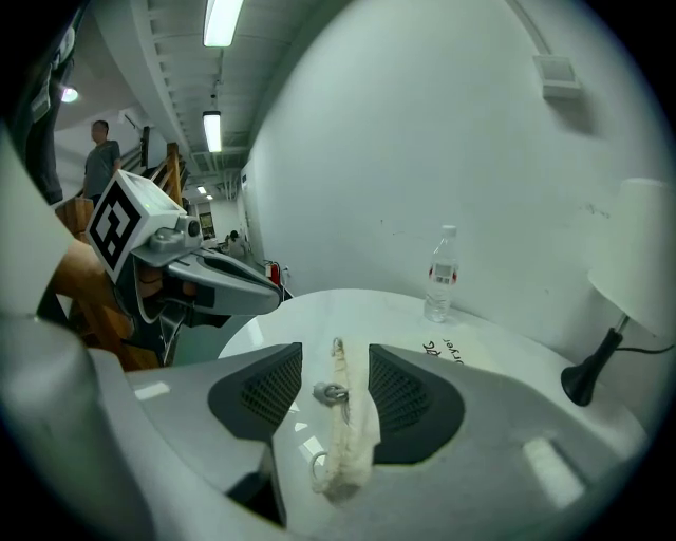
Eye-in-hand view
**Question:** Give me the direct distance from the spot at pixel column 206, row 298 to the spot at pixel column 435, row 339. [metres] Answer in JSON.
**Answer:** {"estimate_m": 0.295}

**Question:** Compute the depth of the spot at pixel column 345, row 230 in camera coordinates. [metres] Answer in JSON.
**Answer:** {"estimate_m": 0.715}

**Question:** How much distance separates the camera from the spot at pixel column 251, row 255? [metres] Answer in JSON.
**Answer:** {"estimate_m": 3.629}

**Question:** What's the depth of the spot at pixel column 419, row 312 in this frame? [metres] Answer in JSON.
**Answer:** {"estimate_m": 0.395}

**Question:** Which would the camera see as farther away: the spot at pixel column 210, row 235 or the spot at pixel column 435, row 339? Answer in JSON.
**Answer:** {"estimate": "spot at pixel column 210, row 235"}

